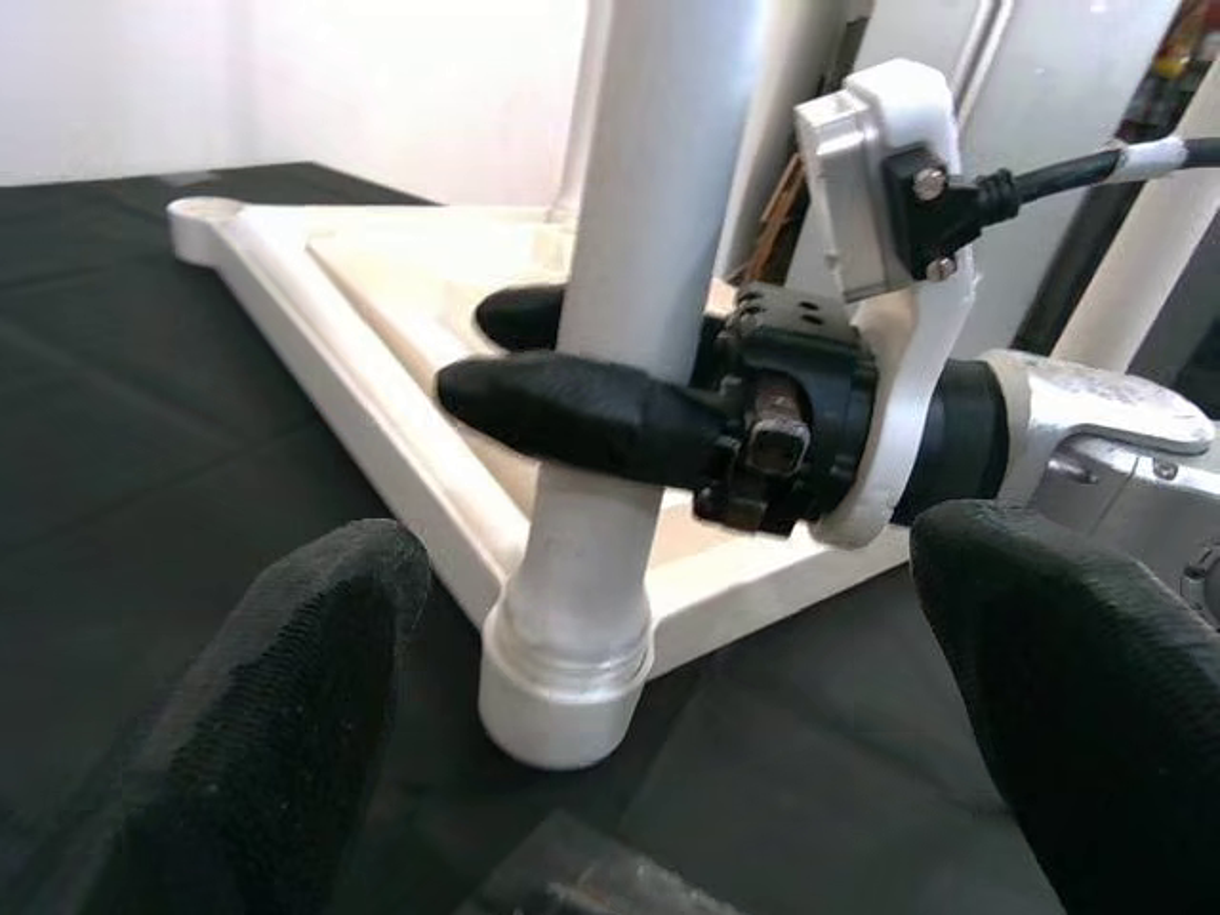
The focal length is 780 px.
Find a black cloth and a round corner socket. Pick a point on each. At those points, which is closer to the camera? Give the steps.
Black cloth: at (803, 772), depth ≈ 28.3 cm
Round corner socket: at (548, 725), depth ≈ 24.9 cm
Comparison: 24.9 < 28.3
Closer to the camera: round corner socket
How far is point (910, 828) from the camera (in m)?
0.272
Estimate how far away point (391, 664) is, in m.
0.089
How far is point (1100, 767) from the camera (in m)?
0.067
